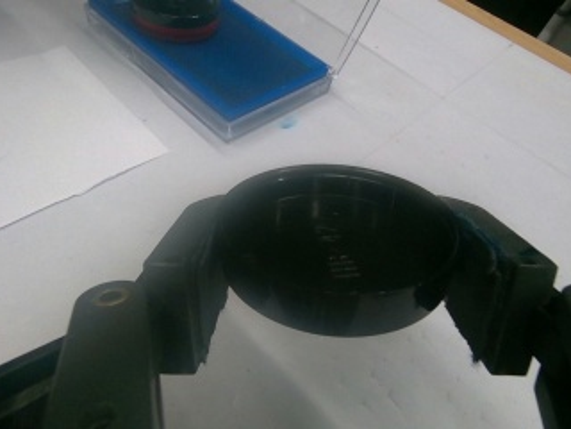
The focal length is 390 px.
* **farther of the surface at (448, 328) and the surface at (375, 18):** The surface at (375, 18).
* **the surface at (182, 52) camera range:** 22.6 cm.
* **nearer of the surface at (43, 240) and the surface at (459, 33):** The surface at (43, 240).
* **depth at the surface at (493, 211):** 21.1 cm.
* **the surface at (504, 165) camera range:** 23.9 cm.
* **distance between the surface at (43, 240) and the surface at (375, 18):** 30.5 cm.
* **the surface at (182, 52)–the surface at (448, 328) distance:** 20.2 cm.
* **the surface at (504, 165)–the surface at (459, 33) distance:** 17.3 cm.
